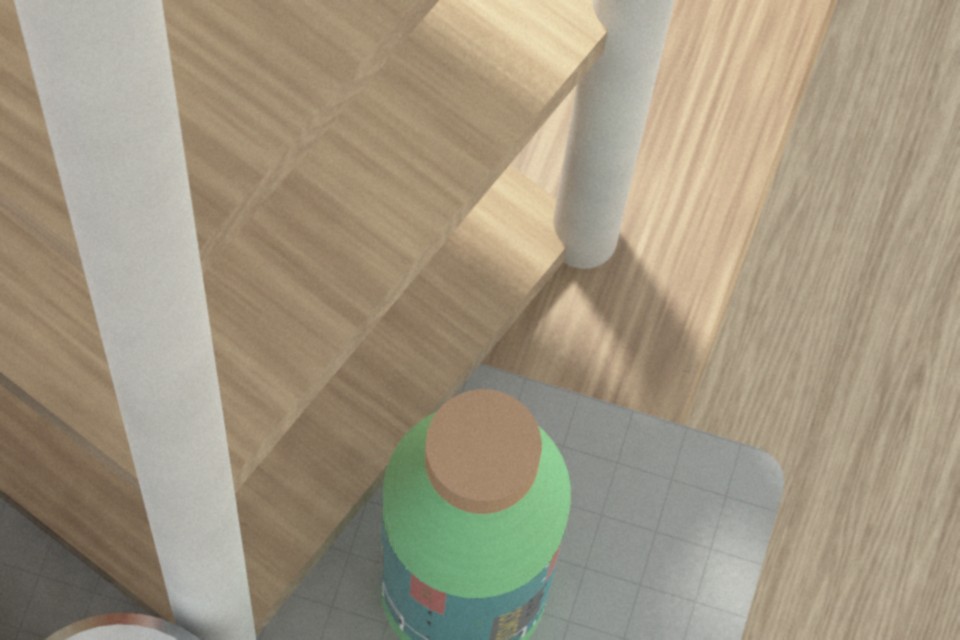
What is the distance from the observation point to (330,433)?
925mm

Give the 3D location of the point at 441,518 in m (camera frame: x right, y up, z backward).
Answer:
(-0.010, -0.052, -0.798)

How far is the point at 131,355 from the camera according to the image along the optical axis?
582 mm

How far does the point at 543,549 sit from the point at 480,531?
0.026m

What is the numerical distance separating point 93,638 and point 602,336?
227 mm

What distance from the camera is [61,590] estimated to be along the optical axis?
3.022 ft

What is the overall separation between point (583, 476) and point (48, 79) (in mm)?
498

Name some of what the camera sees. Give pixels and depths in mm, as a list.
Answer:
- bottle [472, 522]: 794 mm

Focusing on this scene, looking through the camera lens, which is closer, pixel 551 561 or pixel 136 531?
pixel 551 561

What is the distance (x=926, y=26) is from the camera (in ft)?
6.464

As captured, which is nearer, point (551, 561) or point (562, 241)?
point (551, 561)

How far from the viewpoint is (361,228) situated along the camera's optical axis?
2.524ft

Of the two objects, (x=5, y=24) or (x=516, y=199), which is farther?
(x=516, y=199)

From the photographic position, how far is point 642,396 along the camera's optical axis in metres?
0.948

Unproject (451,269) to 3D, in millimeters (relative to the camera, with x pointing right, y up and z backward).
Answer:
(-9, 16, -943)

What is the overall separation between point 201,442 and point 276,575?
0.883ft

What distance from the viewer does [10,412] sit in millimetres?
923

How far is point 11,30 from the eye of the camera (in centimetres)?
60.2
